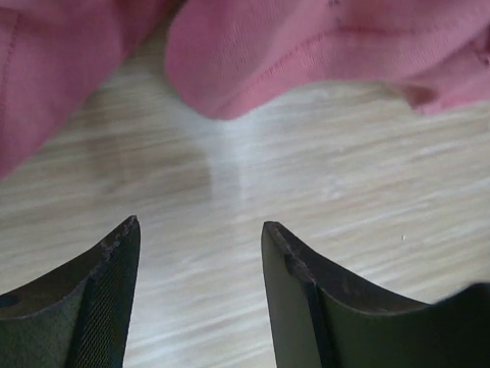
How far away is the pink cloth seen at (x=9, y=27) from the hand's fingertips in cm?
9.2 cm

